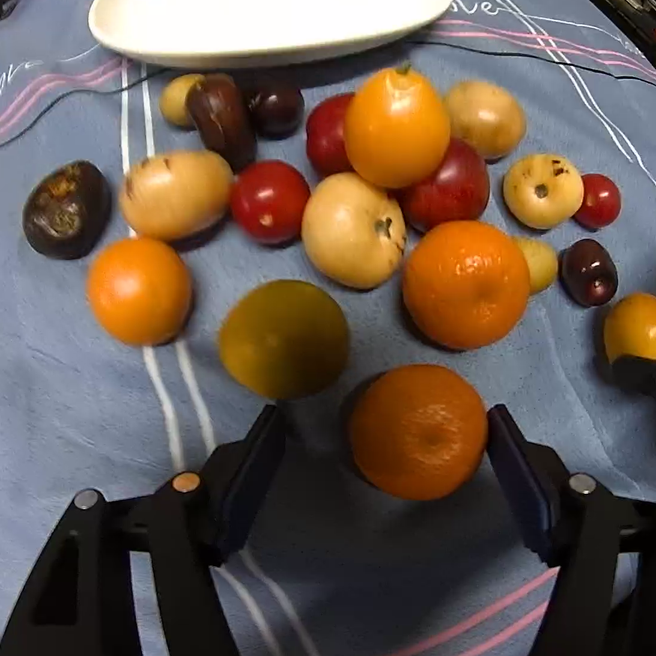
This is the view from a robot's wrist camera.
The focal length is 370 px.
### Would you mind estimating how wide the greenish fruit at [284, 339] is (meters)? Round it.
That'd be about 0.04 meters.

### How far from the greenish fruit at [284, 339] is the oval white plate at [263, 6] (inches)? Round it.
I get 7 inches.

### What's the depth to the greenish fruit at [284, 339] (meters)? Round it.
Depth: 0.10 meters.

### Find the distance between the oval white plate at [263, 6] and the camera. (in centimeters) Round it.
I'd estimate 15 centimeters.

